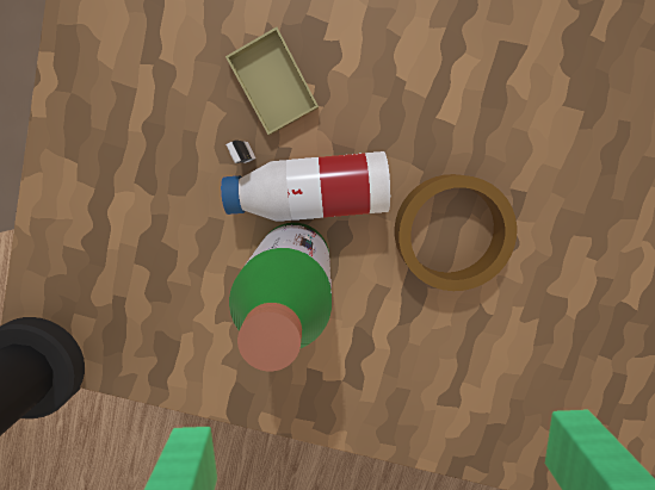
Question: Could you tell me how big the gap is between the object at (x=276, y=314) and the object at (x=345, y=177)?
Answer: About 5mm

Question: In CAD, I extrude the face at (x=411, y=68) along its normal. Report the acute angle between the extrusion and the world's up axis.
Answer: About 0 degrees

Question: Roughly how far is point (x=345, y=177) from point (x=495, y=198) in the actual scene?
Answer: About 124mm

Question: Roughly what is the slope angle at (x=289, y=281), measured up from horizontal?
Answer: About 63 degrees

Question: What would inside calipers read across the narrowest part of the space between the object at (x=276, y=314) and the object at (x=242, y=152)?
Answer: About 59mm

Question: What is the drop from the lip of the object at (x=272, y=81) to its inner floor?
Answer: About 11mm

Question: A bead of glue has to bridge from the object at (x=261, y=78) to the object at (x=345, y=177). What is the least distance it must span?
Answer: About 23mm

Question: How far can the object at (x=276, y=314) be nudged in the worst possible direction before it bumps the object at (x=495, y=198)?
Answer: About 58mm

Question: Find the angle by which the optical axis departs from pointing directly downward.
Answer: About 12 degrees

